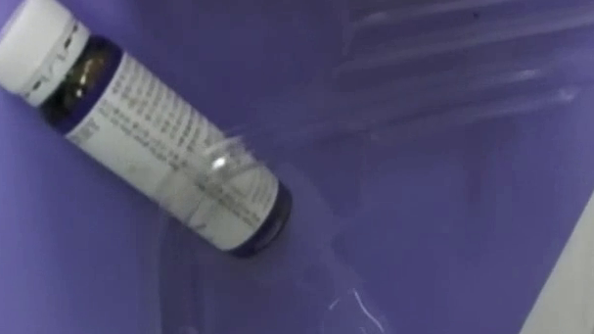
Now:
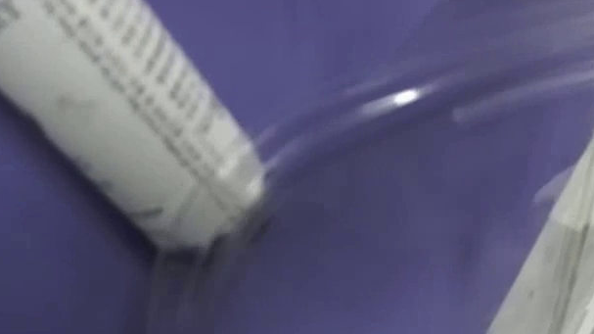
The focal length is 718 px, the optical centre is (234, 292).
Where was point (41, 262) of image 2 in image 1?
[143, 258]
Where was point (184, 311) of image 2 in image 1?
[249, 285]
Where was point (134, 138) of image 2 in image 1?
[177, 184]
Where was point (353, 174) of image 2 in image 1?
[378, 176]
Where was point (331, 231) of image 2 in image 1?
[364, 220]
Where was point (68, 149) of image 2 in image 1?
[143, 192]
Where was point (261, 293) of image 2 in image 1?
[310, 269]
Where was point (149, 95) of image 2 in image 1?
[182, 158]
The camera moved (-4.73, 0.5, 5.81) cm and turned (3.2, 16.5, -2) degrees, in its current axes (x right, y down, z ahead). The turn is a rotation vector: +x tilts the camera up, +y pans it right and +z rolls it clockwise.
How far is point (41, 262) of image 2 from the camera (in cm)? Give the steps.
Match in image 1: (143, 258)
Lens distortion: small
With the camera's turn undone = (143, 258) rotated by (-3.2, -16.5, 2) degrees = (-81, 290)
Shift in x = -81 - 41 = -122 px
Pixels from centre = -81 - 234 = -315 px
Depth = (focal length * move right - pixels from centre * move ahead) / shift = (718 * (-4.73) - (-315) * 5.81) / (-122) = (-3396.14 - (-1830.15)) / (-122) = -1565.99 / (-122) = 12.8 cm
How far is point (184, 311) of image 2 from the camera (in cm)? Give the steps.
Match in image 1: (249, 285)
Lens distortion: small
With the camera's turn undone = (249, 285) rotated by (-3.2, -16.5, 2) degrees = (37, 323)
Shift in x = 37 - 184 = -147 px
Pixels from centre = 37 - 234 = -197 px
Depth = (focal length * move right - pixels from centre * move ahead) / shift = (718 * (-4.73) - (-197) * 5.81) / (-147) = (-3396.14 - (-1144.57)) / (-147) = -2251.57 / (-147) = 15.3 cm
